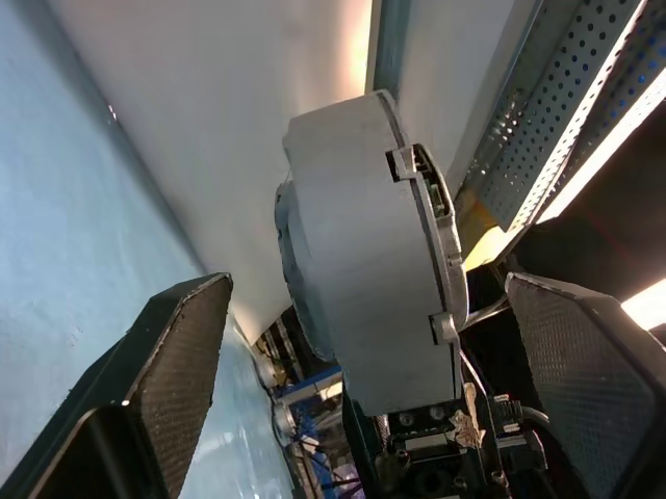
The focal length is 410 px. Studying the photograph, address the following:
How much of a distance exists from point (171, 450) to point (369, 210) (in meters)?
0.058

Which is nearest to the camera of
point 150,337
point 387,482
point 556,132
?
point 150,337

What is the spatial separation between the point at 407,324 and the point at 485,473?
9.0 centimetres

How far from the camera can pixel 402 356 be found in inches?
3.77

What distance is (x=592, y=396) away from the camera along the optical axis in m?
0.071

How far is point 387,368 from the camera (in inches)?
3.87

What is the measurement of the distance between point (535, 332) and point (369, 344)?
0.124ft

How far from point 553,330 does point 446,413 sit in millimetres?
73

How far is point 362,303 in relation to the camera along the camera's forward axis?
0.294 feet

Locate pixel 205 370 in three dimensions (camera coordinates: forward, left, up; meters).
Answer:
(0.087, 0.027, -0.026)

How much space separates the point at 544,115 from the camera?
2.371 feet

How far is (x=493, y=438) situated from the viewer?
0.155m

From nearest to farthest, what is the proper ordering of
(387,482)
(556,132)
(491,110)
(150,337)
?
(150,337) → (387,482) → (556,132) → (491,110)

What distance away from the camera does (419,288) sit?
8.9 cm

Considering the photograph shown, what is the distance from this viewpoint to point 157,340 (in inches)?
2.63

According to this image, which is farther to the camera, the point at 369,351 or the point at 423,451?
the point at 423,451

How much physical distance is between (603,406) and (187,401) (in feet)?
0.241

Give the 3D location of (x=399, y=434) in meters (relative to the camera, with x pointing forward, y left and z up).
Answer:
(0.147, -0.024, -0.066)

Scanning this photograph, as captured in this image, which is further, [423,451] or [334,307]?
[423,451]

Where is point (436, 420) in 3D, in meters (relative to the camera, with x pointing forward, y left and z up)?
(0.145, -0.037, -0.061)

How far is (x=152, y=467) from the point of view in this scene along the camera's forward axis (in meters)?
0.064

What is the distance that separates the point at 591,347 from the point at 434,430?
0.089 metres
